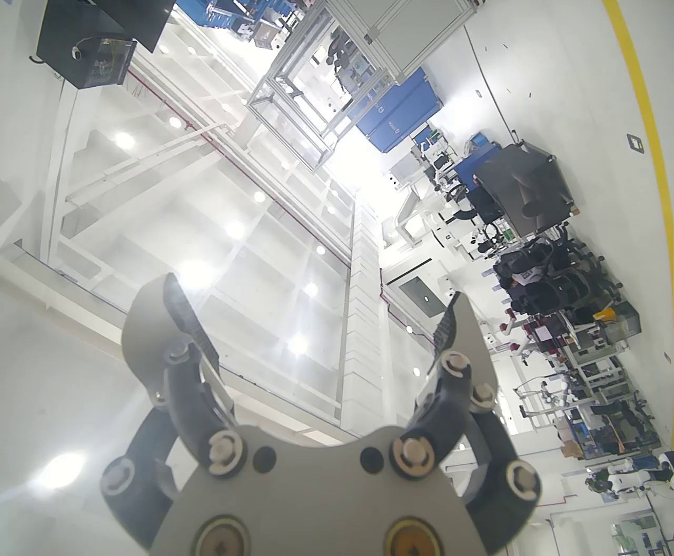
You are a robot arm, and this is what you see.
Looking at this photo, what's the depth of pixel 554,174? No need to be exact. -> 1.9m
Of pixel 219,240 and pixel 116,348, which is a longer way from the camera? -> Pixel 219,240
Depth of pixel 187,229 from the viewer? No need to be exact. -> 3.7m
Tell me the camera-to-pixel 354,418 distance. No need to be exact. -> 3.6m
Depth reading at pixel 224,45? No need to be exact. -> 6.2m
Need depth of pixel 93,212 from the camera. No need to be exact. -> 2.7m
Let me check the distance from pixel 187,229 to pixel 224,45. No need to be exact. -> 6.1m
